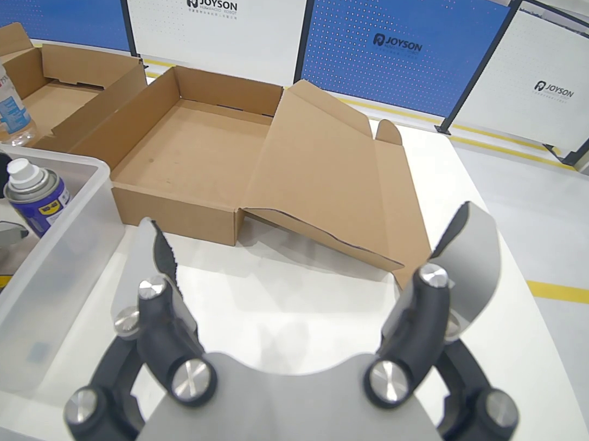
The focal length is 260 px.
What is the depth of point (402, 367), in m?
0.063
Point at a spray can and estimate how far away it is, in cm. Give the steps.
Pixel: (37, 192)
Edge pixels: (15, 208), (56, 173)
Size in the image = sqrt((56 - 15)**2 + (208 - 173)**2) = 54 px
Physical size ~ 4.3 cm
Distance from the camera = focal length * physical size / size in the image = 260 * 4.3 / 54 = 20.7 cm
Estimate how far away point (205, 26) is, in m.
2.013
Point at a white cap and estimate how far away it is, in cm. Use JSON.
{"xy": [25, 174], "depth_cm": 19.9}
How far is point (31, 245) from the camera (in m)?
0.269
